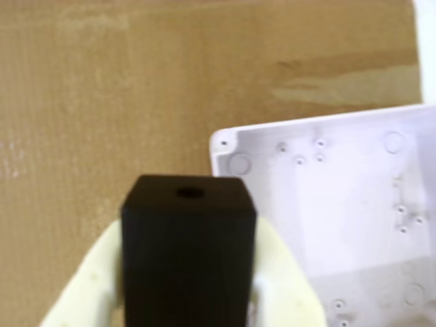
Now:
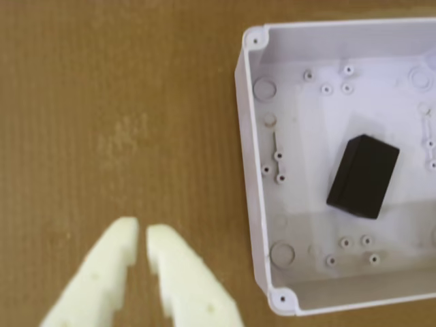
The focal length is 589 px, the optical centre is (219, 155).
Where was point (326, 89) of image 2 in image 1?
[299, 162]
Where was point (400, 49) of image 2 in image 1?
[369, 120]
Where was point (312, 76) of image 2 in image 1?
[285, 149]
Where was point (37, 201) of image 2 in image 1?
[28, 285]
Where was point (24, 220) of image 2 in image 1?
[17, 303]
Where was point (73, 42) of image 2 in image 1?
[49, 128]
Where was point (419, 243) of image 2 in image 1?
[389, 303]
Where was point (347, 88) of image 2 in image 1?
[319, 160]
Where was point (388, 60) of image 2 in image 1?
[358, 127]
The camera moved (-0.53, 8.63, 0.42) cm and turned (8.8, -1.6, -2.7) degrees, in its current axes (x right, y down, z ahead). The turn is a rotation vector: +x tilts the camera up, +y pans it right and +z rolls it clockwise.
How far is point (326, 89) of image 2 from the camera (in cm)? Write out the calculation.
Same point in image 1: (299, 162)
Lens distortion: small
With the camera's turn undone = (299, 162) rotated by (-8.8, 1.6, 2.7) degrees = (315, 258)
Disparity in y = 258 - 89 = 169 px
Pixels from centre = 258 - 155 = 103 px
Depth = (focal length × move down - pixels from centre × move ahead) / disparity = (589 × 8.63 - 103 × 0.42) / 169 = (5083.07 - 43.26) / 169 = 5039.81 / 169 = 29.8 cm
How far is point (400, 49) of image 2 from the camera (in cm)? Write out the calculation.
Same point in image 1: (369, 120)
Lens distortion: small
With the camera's turn undone = (369, 120) rotated by (-8.8, 1.6, 2.7) degrees = (387, 218)
Disparity in y = 218 - 49 = 169 px
Pixels from centre = 218 - 155 = 63 px
Depth = (focal length × move down - pixels from centre × move ahead) / disparity = (589 × 8.63 - 63 × 0.42) / 169 = (5083.07 - 26.46) / 169 = 5056.61 / 169 = 29.9 cm
